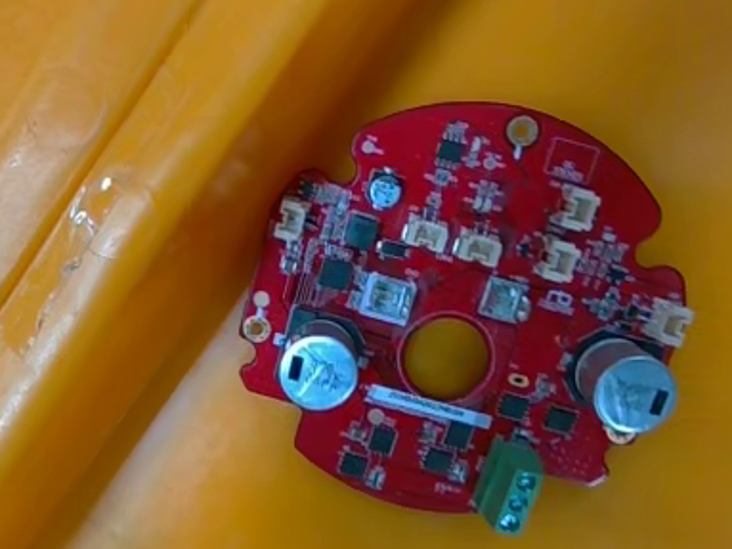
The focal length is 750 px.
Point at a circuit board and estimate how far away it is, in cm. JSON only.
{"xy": [541, 240], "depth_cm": 15.6}
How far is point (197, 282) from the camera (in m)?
0.154
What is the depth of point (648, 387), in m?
0.146
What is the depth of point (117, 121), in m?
0.109
